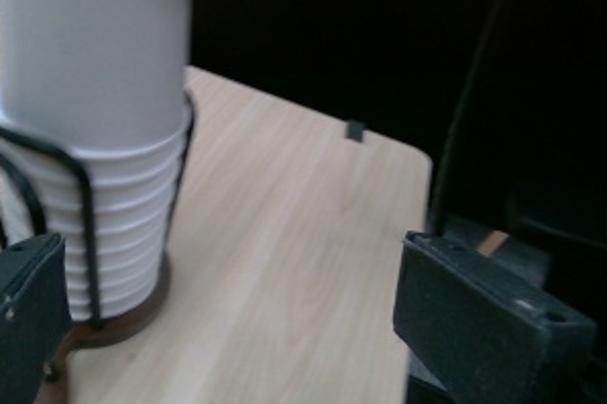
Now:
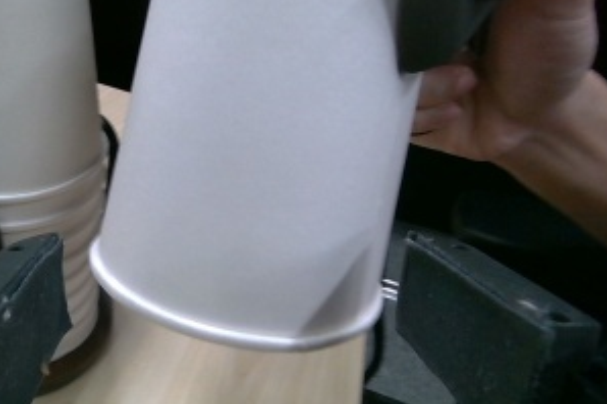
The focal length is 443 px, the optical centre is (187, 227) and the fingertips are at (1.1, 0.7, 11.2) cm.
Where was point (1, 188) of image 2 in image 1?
[98, 146]
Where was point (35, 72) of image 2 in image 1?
[141, 39]
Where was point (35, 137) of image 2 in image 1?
[133, 100]
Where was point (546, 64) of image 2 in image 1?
out of view
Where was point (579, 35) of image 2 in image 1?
out of view
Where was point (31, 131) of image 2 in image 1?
[130, 94]
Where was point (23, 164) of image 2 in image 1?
[119, 124]
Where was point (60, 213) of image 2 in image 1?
[145, 174]
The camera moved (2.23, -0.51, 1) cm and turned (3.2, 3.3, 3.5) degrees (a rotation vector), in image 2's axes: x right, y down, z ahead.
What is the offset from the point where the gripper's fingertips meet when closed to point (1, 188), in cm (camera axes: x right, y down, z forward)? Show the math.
In image 1: (98, 146)
Lens distortion: small
With the camera's turn undone = (98, 146) rotated by (-3.2, -3.3, -3.5) degrees = (68, 177)
Disparity in x = 68 − 1 = 67 px
Pixels from centre = 68 − 187 = -119 px
Depth = (focal length × move right − pixels from centre × move ahead) ÷ disparity = (443 × 2.23 − (-119) × 1) ÷ 67 = (987.89 − (-119)) ÷ 67 = 1106.89 ÷ 67 = 16.5 cm
Right of the camera = (x − centre x) × depth ÷ focal length = (1 − 187) × 16.5 ÷ 443 = -6.9 cm
Down from the camera = (y − centre y) × depth ÷ focal length = (188 − 227) × 16.5 ÷ 443 = -1.5 cm
Offset = (right, down, depth) − fingertips = (-6.9, -1.5, 16.5) − (1.1, 0.7, 11.2) = (-8.0, -2.2, 5.3) cm
Between the fingers? no
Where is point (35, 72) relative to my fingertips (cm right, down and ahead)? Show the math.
In image 1: (141, 39)
Lens distortion: small
With the camera's turn undone = (141, 39) rotated by (-3.2, -3.3, -3.5) degrees = (106, 70)
Disparity in x = 106 − 35 = 71 px
Pixels from centre = 106 − 187 = -81 px
Depth = (focal length × move right − pixels from centre × move ahead) ÷ disparity = (443 × 2.23 − (-81) × 1) ÷ 71 = (987.89 − (-81)) ÷ 71 = 1068.89 ÷ 71 = 15.1 cm
Right of the camera = (x − centre x) × depth ÷ focal length = (35 − 187) × 15.1 ÷ 443 = -5.2 cm
Down from the camera = (y − centre y) × depth ÷ focal length = (72 − 227) × 15.1 ÷ 443 = -5.3 cm
Offset = (right, down, depth) − fingertips = (-5.2, -5.3, 15.1) − (1.1, 0.7, 11.2) = (-6.3, -6.0, 3.9) cm
Between the fingers? no
